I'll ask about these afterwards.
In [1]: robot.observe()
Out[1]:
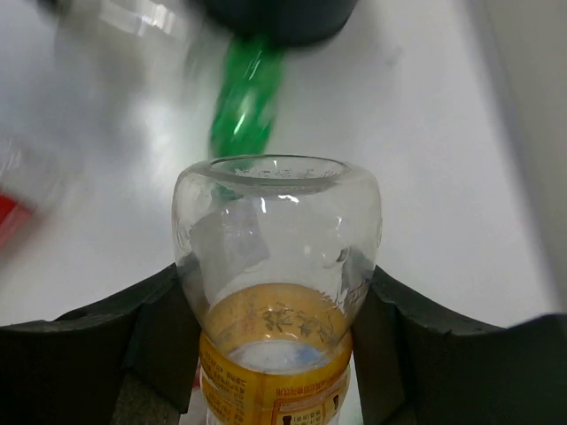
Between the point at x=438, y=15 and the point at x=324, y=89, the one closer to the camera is the point at x=324, y=89.
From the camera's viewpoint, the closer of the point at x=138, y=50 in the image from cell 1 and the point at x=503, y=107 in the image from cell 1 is the point at x=138, y=50 in the image from cell 1.
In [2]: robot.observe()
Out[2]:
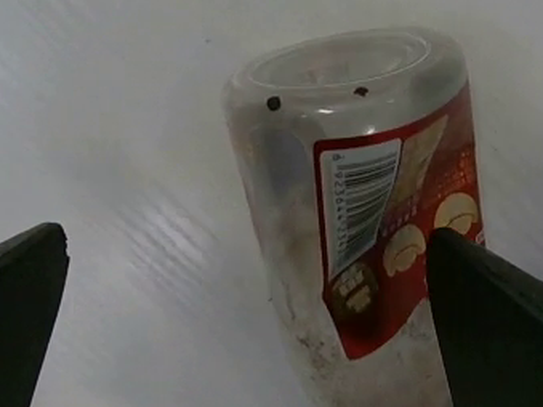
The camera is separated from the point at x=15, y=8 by 16 centimetres.
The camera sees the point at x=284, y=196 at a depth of 13 centimetres.
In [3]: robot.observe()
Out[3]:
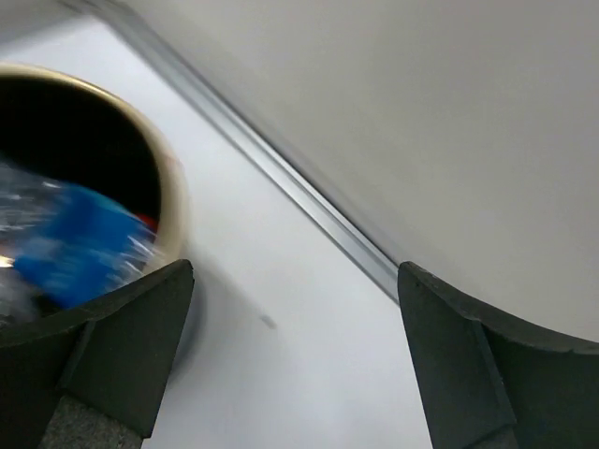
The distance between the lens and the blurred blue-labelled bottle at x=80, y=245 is 27 centimetres.
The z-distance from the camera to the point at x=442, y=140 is 36 centimetres.
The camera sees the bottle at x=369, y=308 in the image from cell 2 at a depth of 14 centimetres.
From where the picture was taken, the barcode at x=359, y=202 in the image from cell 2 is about 13 centimetres away.
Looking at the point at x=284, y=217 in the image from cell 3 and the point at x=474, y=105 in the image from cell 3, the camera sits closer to the point at x=474, y=105 in the image from cell 3.
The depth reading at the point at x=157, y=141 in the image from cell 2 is 18 centimetres.
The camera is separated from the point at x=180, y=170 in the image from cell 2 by 18 centimetres.
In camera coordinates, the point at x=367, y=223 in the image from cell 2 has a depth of 14 centimetres.
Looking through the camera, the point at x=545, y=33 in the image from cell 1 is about 46 centimetres away.
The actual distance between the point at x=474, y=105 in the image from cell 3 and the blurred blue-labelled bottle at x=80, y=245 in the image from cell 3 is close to 34 centimetres.
